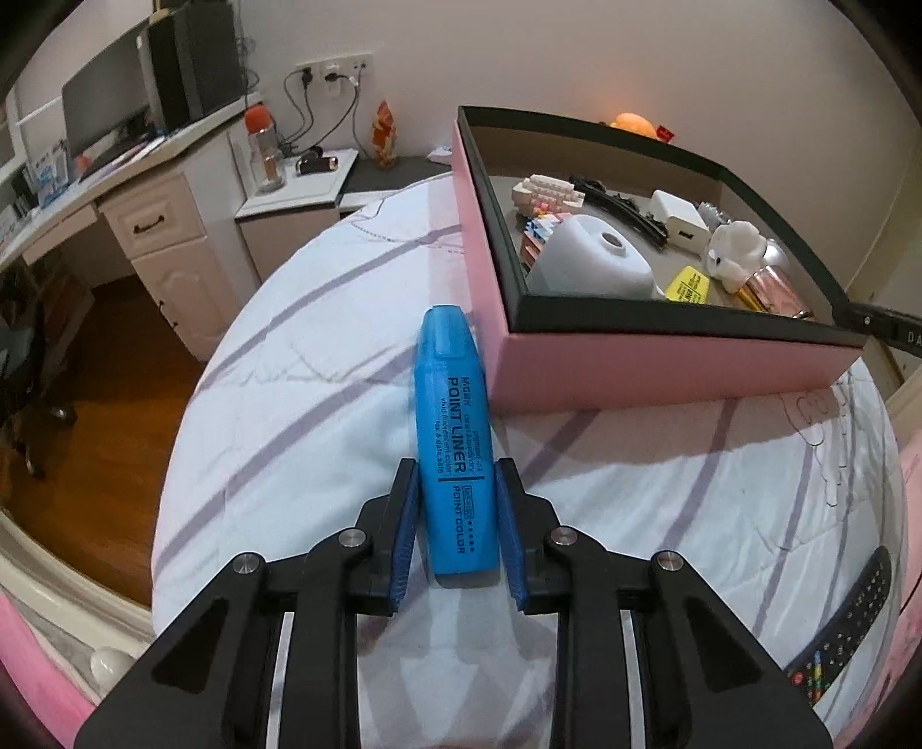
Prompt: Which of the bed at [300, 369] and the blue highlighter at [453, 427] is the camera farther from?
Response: the bed

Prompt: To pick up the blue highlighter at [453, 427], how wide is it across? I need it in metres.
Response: 0.024 m

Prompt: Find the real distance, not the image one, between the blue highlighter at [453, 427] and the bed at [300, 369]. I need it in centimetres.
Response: 7.4 cm

